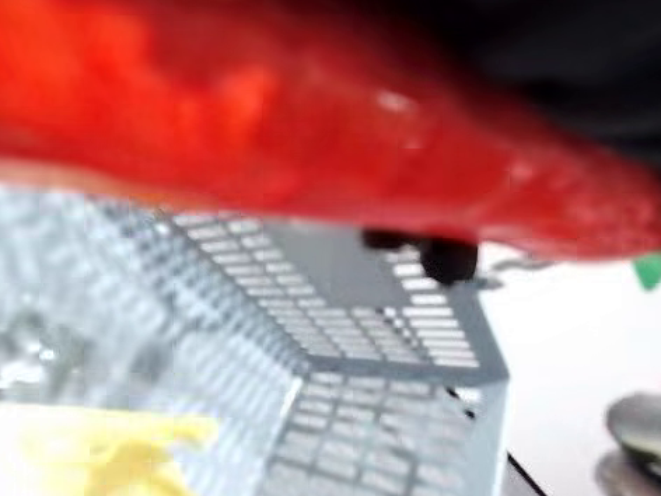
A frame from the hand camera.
point (553, 83) z distance from camera: 63mm
measured distance point (593, 244) to point (553, 83): 58mm
closer to camera (point (443, 142) vs point (593, 244)): point (443, 142)
estimated depth of point (242, 0): 50mm
less depth (point (615, 164) vs point (27, 463)): point (615, 164)
depth at point (618, 451): 94mm
